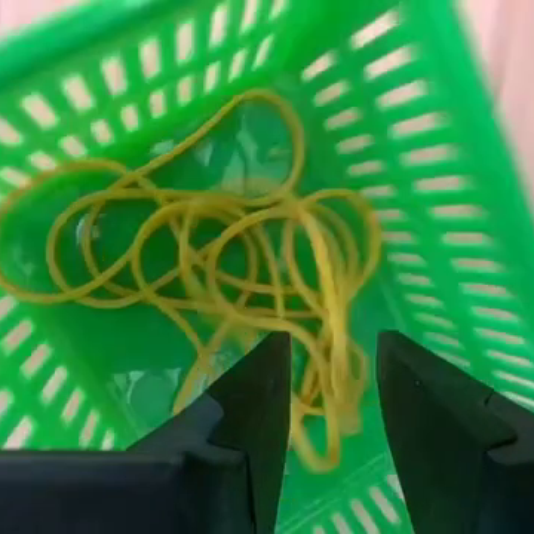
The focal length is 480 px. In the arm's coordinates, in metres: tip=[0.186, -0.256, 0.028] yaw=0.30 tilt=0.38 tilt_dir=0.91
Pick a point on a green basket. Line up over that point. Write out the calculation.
Green basket: pixel (493, 254)
Going straight down, the gripper lands at: (295, 322)
Error right in the picture ≈ 0.030 m
Error up in the picture ≈ 0.023 m
Picture right, in the arm's axes = (cos(yaw), sin(yaw)) = (cos(0.30), sin(0.30)) = (0.955, 0.296)
Picture up, in the arm's axes = (-sin(yaw), cos(yaw)) = (-0.296, 0.955)
Move = error right * picture right + error up * picture up = 0.030 * (0.955, 0.296) + 0.023 * (-0.296, 0.955) = (0.022, 0.031) m
Target = tip + move = (0.186, -0.256) + (0.022, 0.031) = (0.208, -0.225) m
Length of the move = sqrt(0.022^2 + 0.031^2) = 0.038 m
Lined up to begin with (within 0.02 m)? 0.038 >= 0.02, so no
